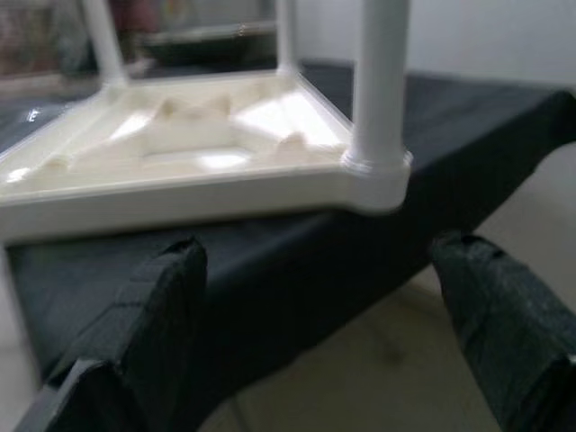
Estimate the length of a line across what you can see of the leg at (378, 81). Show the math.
Physical span ≈ 3.1 cm
Endpoints: (354, 81), (404, 83)
Span in the image = √((404 - 354)² + (83 - 81)²) = 50 px
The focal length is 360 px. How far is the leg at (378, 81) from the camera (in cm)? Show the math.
Depth = focal length · physical span / span in the image = 360 · 3.1 / 50 = 22.3 cm
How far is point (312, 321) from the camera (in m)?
0.261
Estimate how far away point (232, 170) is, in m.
0.247
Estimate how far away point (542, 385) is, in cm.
6.2
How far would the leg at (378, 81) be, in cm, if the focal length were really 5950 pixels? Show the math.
Depth = focal length · physical span / span in the image = 5950 · 3.1 / 50 = 368.9 cm
